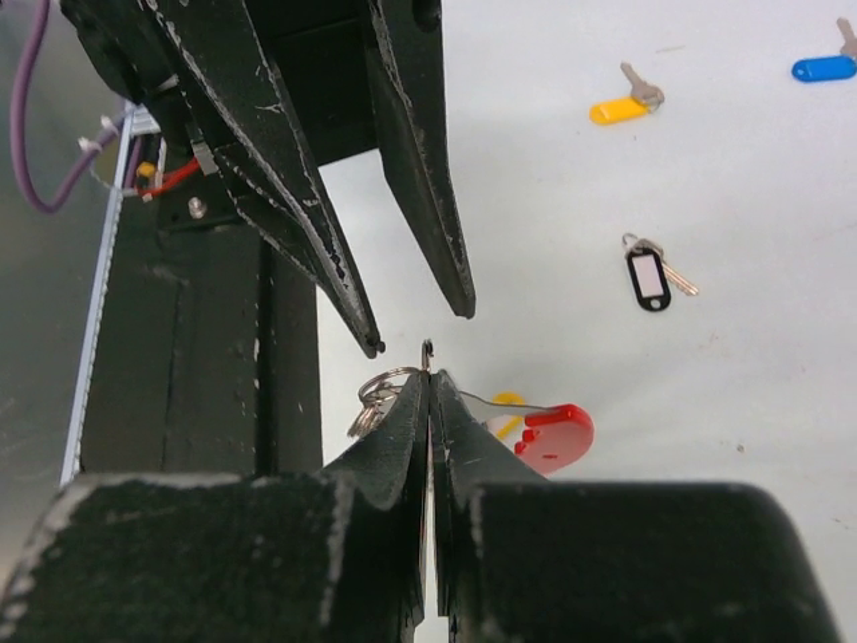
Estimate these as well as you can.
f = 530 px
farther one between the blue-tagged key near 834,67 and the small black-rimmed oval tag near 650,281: blue-tagged key
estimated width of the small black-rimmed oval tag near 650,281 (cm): 2.2
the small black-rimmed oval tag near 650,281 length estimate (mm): 47
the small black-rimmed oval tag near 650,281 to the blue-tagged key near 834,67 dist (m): 0.252
